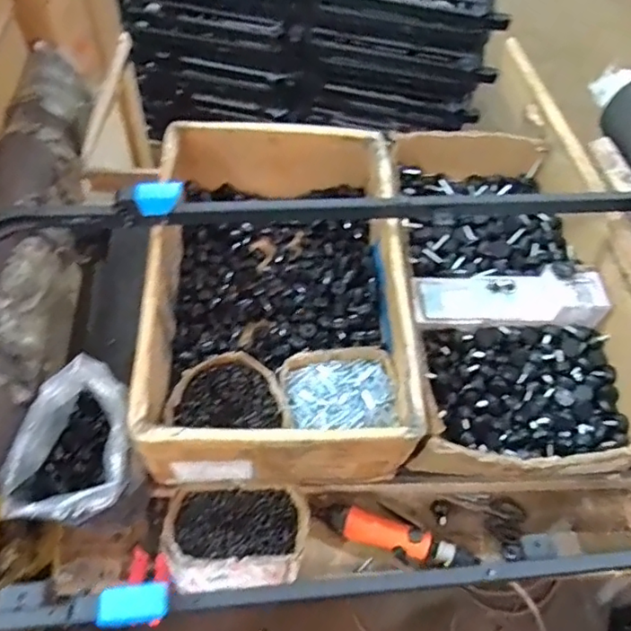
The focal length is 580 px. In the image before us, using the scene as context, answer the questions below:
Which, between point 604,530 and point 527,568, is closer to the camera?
point 527,568

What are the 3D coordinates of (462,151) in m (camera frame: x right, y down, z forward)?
(0.264, -0.295, 1.035)

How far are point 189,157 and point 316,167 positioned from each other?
21.8cm

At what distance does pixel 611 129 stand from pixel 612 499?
2.168 feet

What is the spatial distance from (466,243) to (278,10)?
2.766 ft

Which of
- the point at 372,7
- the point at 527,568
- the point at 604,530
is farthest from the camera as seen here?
the point at 372,7

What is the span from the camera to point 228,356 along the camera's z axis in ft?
2.692

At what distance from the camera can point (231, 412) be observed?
0.786 m

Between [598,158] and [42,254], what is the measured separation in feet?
3.085

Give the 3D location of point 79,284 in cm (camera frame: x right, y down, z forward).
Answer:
(-43.3, -5.6, 105.9)

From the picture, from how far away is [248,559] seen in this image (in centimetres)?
69.0

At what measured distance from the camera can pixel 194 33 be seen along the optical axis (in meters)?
1.593

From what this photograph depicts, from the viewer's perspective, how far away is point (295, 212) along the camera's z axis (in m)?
0.828

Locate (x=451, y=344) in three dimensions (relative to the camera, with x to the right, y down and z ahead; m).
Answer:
(0.210, 0.044, 0.888)

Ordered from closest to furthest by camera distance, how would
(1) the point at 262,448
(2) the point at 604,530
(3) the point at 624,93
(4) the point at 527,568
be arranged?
(4) the point at 527,568 < (1) the point at 262,448 < (2) the point at 604,530 < (3) the point at 624,93

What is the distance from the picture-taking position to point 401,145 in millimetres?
1001

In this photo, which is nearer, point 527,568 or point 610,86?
point 527,568

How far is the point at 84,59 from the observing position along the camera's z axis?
110.5 cm

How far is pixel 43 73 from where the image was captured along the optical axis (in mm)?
927

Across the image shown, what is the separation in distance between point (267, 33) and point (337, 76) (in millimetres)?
230

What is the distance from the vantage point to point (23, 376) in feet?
2.342

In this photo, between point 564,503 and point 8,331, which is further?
point 564,503

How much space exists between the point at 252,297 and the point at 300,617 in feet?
2.504
